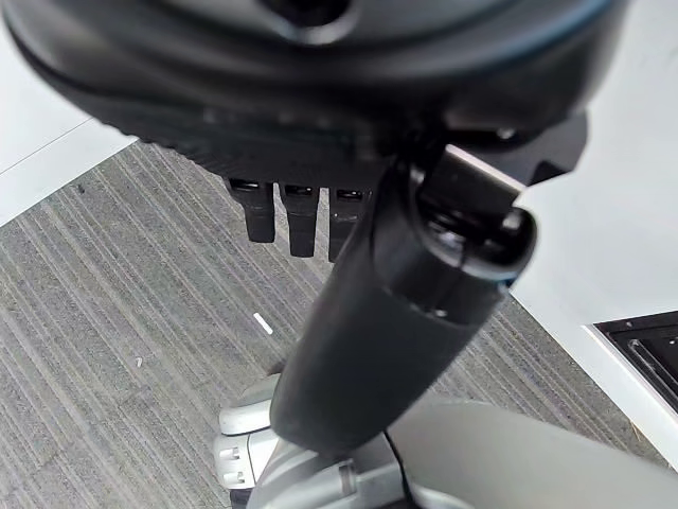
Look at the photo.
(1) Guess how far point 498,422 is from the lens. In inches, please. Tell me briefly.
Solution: Looks like 2.7in.
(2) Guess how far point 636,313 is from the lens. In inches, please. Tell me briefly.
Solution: Looks like 19.5in.
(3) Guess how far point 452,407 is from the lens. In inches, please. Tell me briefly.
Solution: Looks like 3.0in.
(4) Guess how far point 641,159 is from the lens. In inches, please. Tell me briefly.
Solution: Looks like 13.3in.
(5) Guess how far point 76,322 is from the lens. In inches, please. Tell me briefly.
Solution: Looks like 22.1in.
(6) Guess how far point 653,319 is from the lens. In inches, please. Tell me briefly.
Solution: Looks like 18.7in.
